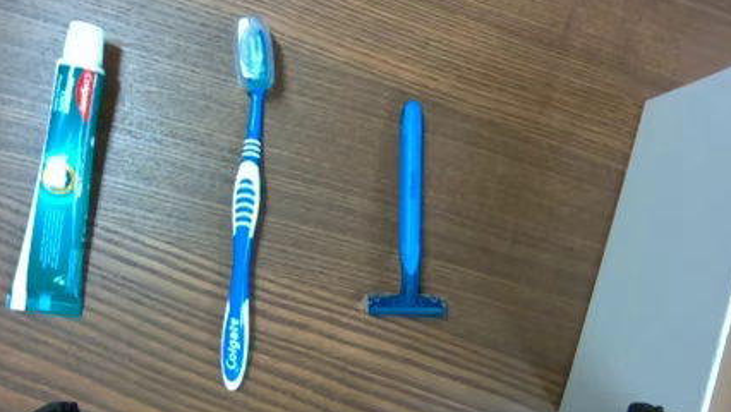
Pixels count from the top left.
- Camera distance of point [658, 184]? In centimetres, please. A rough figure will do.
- 28 centimetres
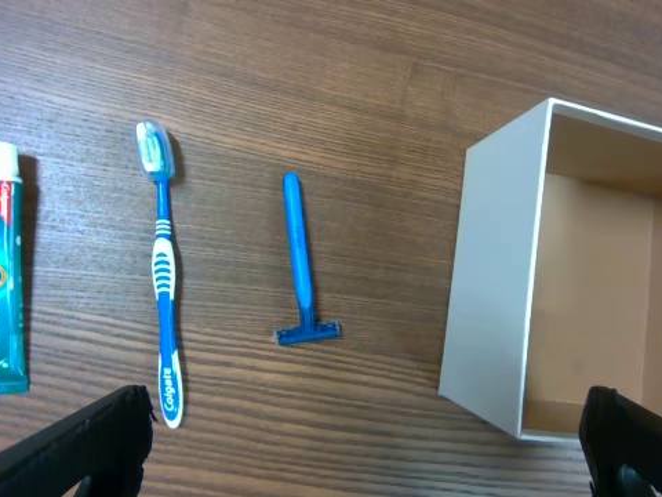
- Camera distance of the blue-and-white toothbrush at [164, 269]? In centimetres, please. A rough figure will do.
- 28 centimetres
